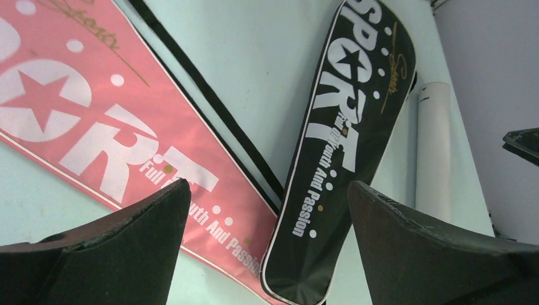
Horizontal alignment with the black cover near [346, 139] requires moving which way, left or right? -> Right.
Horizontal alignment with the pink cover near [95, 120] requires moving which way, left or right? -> Left.
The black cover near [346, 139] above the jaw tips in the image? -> Yes.
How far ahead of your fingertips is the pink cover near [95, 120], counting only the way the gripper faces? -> 16.7 centimeters.
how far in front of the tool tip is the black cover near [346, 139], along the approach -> 23.1 centimeters.
